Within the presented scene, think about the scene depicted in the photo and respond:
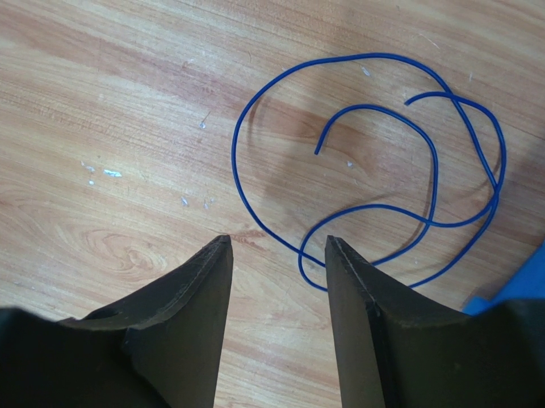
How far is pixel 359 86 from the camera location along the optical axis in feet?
0.50

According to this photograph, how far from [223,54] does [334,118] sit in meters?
0.05

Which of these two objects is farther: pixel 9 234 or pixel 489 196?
pixel 9 234

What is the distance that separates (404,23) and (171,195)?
12.9 centimetres

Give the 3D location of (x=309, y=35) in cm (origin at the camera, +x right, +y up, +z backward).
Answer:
(1.5, 6.8, -14.6)

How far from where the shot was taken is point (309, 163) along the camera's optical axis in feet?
0.55

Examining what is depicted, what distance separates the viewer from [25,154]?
184mm

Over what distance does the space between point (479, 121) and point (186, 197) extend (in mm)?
138

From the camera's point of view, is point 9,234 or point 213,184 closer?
point 213,184

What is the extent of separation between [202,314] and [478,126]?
13.5 cm

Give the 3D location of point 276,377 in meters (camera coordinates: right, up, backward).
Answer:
(0.003, -0.109, -0.229)

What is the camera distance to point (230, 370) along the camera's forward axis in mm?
231

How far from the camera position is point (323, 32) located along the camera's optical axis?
145 millimetres

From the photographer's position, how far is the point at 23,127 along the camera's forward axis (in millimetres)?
178

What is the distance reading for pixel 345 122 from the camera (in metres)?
0.16

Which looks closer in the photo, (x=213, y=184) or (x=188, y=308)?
(x=188, y=308)

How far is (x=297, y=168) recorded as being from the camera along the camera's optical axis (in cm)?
17.0
